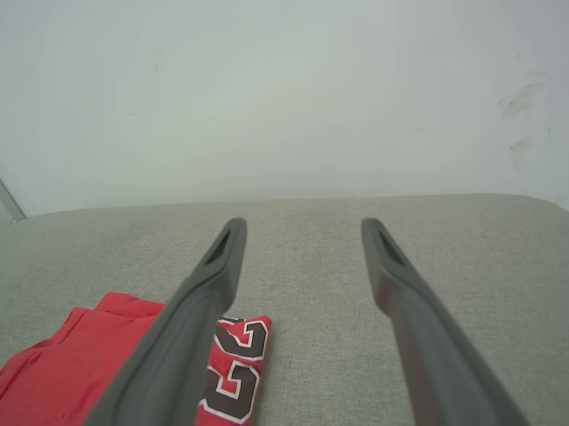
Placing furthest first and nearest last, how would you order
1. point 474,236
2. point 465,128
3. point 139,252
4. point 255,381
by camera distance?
point 465,128
point 139,252
point 474,236
point 255,381

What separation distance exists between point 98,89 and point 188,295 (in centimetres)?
79.6

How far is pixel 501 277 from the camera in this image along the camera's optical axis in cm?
30.2

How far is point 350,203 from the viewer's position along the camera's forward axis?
1.623 feet

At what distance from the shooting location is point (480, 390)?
5.2 centimetres

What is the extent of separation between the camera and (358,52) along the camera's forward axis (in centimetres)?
54.5

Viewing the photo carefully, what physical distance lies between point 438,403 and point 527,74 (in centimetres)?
69.1

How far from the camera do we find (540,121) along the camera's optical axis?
541mm

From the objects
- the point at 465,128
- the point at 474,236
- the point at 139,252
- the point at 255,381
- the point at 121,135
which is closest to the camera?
the point at 255,381

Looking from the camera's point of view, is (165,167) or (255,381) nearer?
(255,381)

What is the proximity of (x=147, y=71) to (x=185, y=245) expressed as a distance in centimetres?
43.9

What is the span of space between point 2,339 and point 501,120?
33.88 inches

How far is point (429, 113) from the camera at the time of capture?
57.7 centimetres

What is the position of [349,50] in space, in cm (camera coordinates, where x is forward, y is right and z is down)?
(54.6, 12.5, -31.4)

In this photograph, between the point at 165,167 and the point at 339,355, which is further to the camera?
the point at 165,167

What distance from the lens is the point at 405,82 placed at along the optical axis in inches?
21.87

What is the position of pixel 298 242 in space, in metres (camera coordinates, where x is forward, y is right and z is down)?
(0.401, 0.020, 0.040)

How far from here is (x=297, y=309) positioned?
30.1 cm

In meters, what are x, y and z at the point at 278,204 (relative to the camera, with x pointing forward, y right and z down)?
(0.530, -0.010, -0.016)

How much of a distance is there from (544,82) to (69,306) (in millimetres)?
852

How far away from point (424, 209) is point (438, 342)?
0.426m

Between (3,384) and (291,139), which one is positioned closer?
(3,384)

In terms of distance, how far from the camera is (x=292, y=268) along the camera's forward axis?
0.355 m
